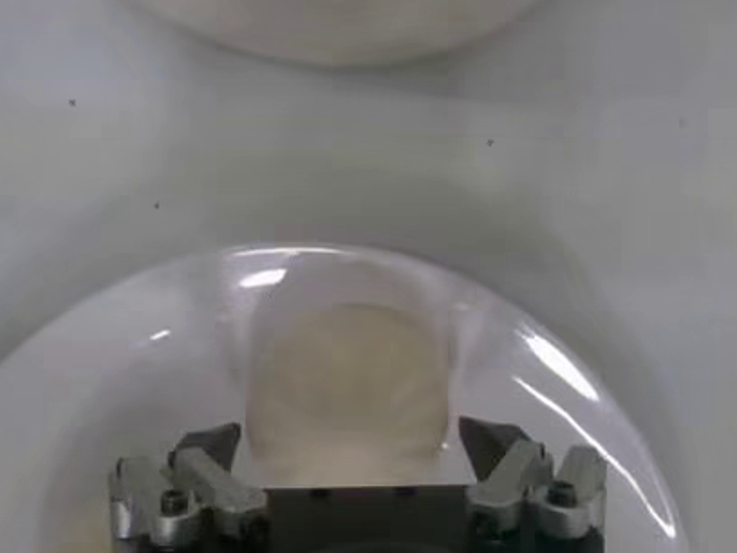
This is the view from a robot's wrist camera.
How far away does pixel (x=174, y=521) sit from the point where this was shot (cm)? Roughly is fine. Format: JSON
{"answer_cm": 13}
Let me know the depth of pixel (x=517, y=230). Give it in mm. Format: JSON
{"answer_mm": 282}
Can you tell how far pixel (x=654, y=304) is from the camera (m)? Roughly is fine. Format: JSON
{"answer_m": 0.29}
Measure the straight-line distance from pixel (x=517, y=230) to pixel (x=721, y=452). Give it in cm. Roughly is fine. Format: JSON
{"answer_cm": 14}
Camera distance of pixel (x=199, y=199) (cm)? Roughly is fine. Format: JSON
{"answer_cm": 26}
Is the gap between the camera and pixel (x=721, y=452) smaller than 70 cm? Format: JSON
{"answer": true}
